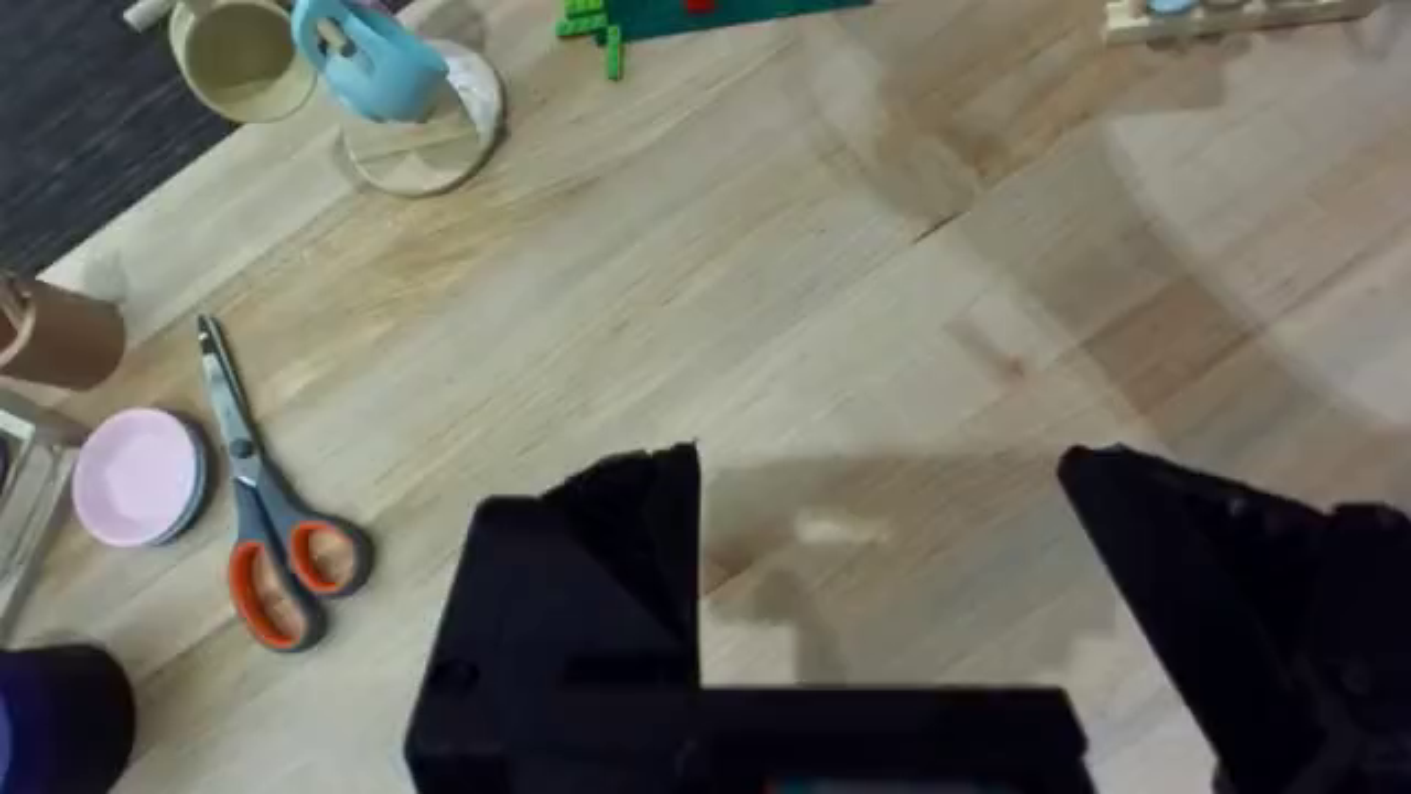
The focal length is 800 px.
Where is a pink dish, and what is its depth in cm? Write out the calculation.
Location: (135, 477)
Edge pixels: (143, 409), (143, 545)
Span in pixels = 545 - 409 = 136 px
Actual span: about 7.9 cm
Distance from the camera = focal length * actual span / span in pixels = 800 * 7.9 / 136 = 46.5 cm
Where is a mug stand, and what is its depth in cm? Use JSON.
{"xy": [422, 157], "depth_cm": 47.6}
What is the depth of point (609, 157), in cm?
46.3
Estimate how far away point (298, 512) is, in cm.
44.6
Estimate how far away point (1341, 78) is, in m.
0.399
